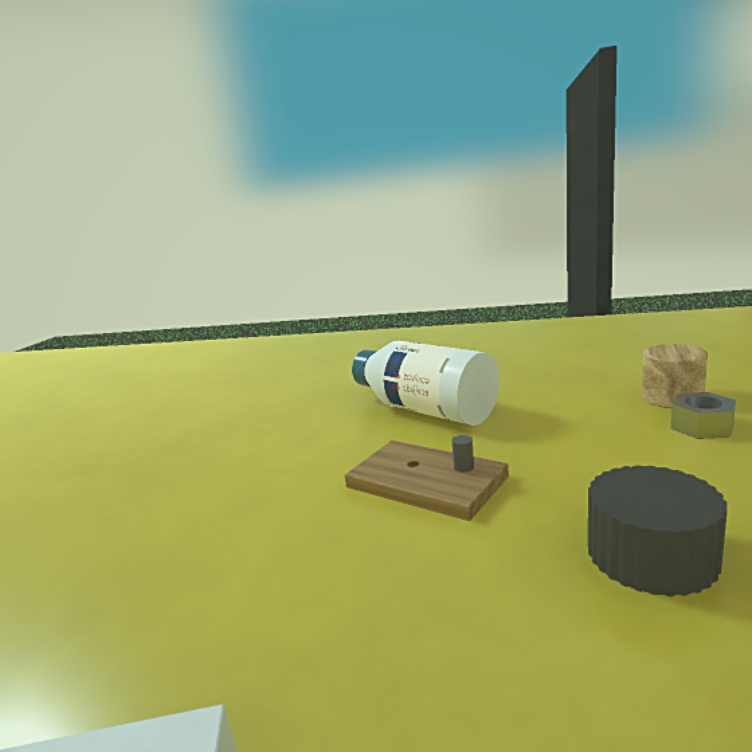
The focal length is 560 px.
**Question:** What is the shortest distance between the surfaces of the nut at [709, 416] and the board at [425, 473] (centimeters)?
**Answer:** 11.7 centimeters.

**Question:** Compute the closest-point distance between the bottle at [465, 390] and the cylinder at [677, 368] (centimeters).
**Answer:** 10.0 centimeters.

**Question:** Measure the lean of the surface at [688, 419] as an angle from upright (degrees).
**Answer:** 0°.

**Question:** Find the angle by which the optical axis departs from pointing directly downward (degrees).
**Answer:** 71°.

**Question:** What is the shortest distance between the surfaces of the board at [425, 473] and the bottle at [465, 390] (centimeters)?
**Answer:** 3.9 centimeters.

